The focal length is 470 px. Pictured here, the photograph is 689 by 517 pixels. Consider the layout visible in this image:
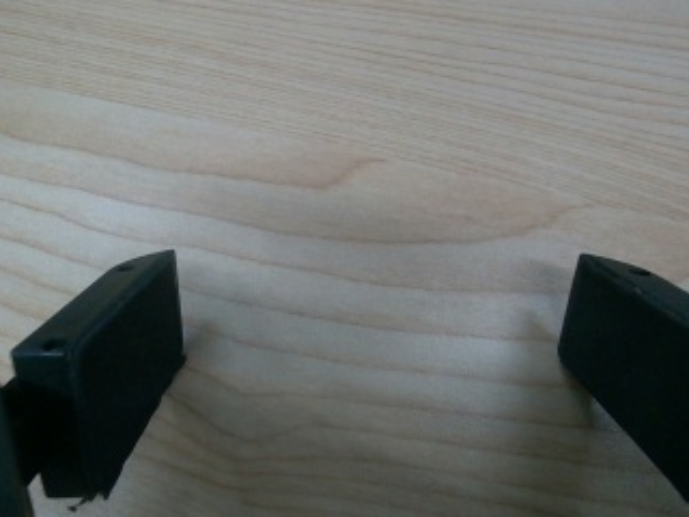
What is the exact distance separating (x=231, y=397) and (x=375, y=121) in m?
0.082

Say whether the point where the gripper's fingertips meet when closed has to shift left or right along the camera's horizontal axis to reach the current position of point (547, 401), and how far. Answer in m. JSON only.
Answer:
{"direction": "right", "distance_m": 0.038}

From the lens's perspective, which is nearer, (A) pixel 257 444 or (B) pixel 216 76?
(A) pixel 257 444

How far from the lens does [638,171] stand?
12.6 cm

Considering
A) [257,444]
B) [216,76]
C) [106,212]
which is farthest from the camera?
[216,76]

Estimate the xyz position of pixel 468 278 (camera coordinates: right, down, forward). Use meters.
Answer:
(0.029, 0.005, 0.110)

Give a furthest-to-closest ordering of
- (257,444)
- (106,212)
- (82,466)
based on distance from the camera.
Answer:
(106,212), (257,444), (82,466)

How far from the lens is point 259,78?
0.453 ft

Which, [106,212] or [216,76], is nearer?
[106,212]

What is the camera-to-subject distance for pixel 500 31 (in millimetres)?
151

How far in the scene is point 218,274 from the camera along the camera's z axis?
0.356 feet

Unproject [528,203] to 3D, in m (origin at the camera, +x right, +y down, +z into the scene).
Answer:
(0.047, -0.014, 0.121)

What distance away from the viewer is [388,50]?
145mm

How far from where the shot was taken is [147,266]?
8.1 cm

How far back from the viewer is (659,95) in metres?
0.139

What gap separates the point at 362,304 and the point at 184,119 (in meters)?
0.074

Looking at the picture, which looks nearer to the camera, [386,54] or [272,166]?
[272,166]

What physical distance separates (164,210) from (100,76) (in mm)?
55

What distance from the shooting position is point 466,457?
9.3 centimetres

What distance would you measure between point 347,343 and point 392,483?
2.9 cm

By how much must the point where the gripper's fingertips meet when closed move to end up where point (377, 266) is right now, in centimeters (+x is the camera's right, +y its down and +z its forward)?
(0.4, -0.5, -0.2)

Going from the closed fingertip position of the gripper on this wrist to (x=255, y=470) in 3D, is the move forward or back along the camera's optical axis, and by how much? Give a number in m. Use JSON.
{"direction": "back", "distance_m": 0.023}

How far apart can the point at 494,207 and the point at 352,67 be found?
61mm

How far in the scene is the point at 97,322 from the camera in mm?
63

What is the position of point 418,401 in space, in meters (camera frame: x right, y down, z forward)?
(0.015, 0.030, 0.097)

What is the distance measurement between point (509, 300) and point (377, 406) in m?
0.039

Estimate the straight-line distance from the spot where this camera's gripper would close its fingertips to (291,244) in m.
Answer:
0.019
